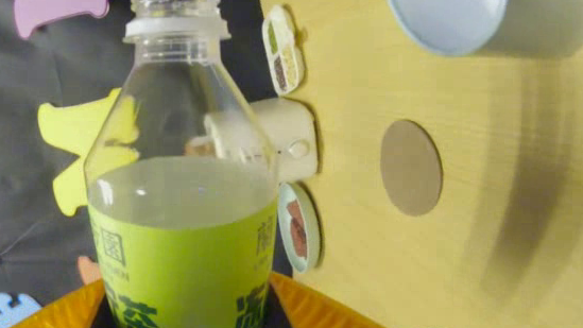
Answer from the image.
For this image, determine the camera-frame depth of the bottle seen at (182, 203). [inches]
3 in
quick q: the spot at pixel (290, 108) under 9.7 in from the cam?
no
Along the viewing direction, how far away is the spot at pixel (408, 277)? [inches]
14 in
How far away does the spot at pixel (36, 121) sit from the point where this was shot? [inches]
28 in
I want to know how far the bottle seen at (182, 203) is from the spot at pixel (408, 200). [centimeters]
32 cm
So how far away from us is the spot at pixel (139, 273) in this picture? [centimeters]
9 cm
